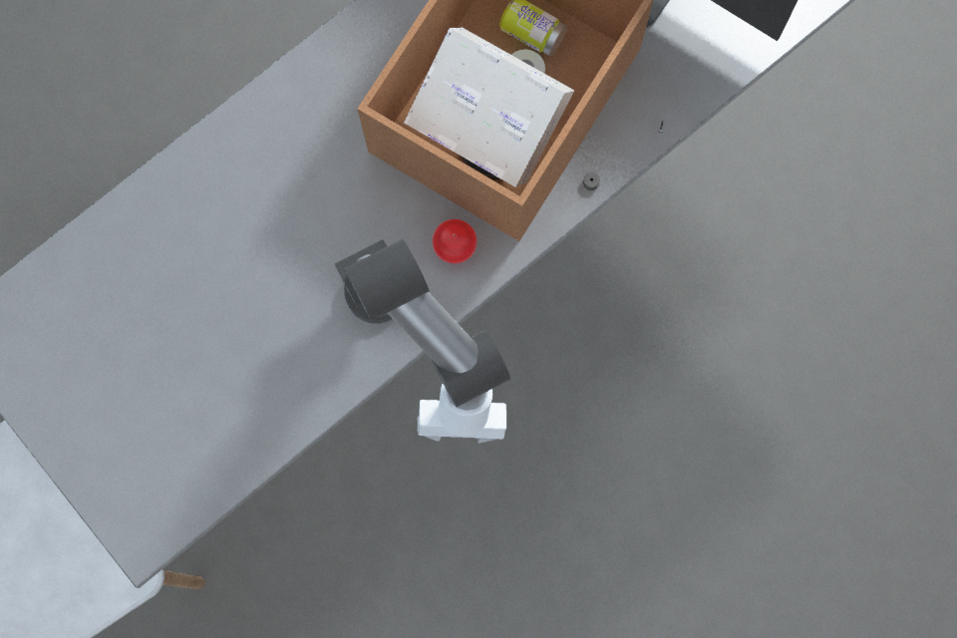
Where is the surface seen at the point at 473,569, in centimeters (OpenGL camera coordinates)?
(-1.2, -54.4, -331.0)

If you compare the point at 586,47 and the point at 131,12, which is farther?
the point at 131,12

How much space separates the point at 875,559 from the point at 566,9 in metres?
1.446

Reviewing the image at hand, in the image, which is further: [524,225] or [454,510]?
[454,510]

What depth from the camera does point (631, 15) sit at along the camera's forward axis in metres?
2.487

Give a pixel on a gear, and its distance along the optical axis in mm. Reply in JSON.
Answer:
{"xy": [591, 181], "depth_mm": 2552}

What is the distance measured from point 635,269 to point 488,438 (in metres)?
1.262

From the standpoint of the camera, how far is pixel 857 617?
328.5 cm

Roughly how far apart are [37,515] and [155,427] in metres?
0.528

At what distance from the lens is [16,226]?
346.9cm

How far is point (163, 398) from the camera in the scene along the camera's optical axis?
2.504 m

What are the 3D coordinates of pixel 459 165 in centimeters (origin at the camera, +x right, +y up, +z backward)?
(-3.0, 23.6, -235.1)

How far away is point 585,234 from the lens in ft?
11.343

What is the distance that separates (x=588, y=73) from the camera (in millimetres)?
2608

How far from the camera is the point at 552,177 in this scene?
8.171ft

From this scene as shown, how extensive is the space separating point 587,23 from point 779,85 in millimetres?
1038

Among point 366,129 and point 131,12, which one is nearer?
point 366,129

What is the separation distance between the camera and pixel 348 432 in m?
3.371

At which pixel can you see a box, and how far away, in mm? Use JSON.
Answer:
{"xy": [488, 106], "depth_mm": 2387}
